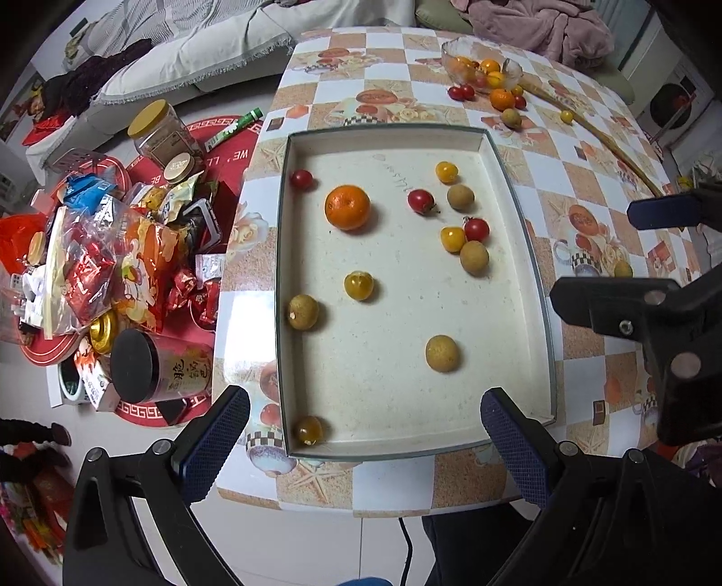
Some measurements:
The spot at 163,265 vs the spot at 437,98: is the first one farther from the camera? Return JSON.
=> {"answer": true}
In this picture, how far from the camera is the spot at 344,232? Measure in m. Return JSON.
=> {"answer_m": 0.240}
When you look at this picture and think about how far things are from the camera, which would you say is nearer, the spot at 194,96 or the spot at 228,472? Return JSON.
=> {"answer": "spot at 228,472"}
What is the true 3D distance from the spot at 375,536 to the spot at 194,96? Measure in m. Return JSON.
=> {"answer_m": 2.014}
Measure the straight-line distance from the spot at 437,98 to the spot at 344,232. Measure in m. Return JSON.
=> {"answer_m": 0.248}
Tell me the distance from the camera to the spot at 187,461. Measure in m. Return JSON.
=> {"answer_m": 0.059}
